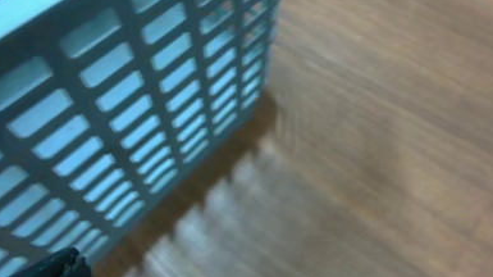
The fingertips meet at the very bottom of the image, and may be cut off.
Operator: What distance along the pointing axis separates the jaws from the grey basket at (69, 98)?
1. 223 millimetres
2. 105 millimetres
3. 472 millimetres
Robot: 2
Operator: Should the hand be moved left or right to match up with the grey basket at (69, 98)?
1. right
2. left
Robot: 2
